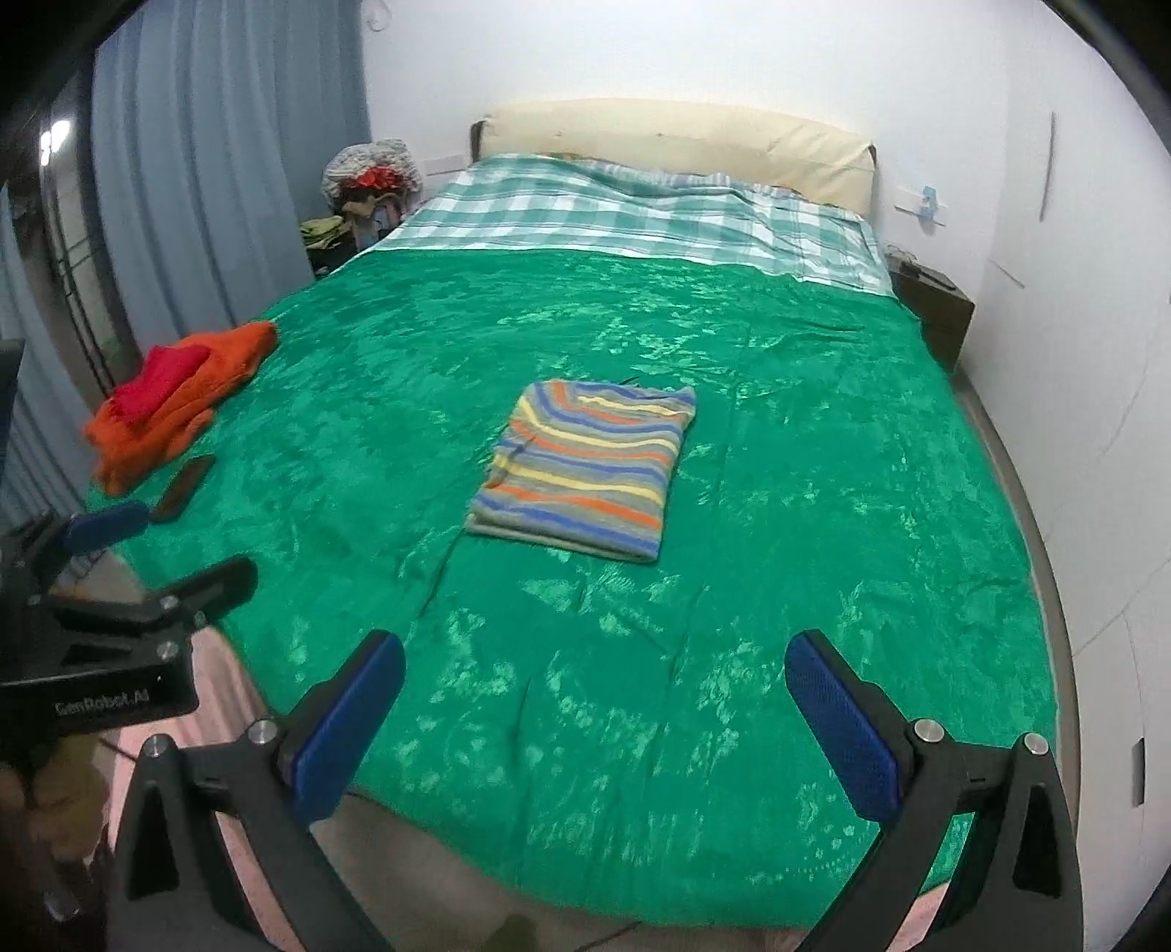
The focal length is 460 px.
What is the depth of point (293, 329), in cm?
92.7
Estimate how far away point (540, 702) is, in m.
0.332
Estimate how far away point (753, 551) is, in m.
0.427
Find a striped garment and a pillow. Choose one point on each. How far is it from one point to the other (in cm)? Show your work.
Striped garment: at (583, 458), depth: about 52.5 cm
Pillow: at (827, 163), depth: about 121.7 cm
Difference across the image: about 156.2 cm
Depth difference = 121.7 - 52.5 = 69.2 cm
Total distance = sqrt(difference across the image^2 + depth difference^2) = sqrt(156.2^2 + 69.2^2) = 170.8 cm
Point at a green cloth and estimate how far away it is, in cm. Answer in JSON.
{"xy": [595, 729], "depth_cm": 31.5}
